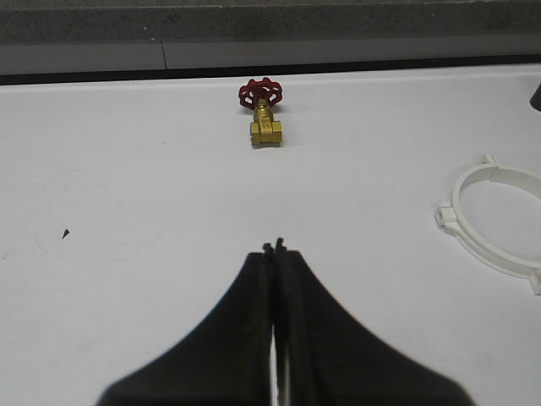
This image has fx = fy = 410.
I'd like the distance from the camera to point (x=485, y=260). (in cm) A rough figure will do.
38 cm
how far away is point (x=230, y=291) from the camera in this shot
(in cm) A rough figure will do.
10 cm
Verify: point (x=507, y=392) has smaller depth from the camera than point (x=229, y=238).
yes
Give me the range from the camera to point (x=45, y=276). (in cm) A rough figure will do.
36 cm
How far is point (x=261, y=26) from me, looking through this camera? (in cm) A rough figure will do.
49 cm
Report the depth value at point (x=510, y=178). (in cm) A rough figure will do.
44 cm
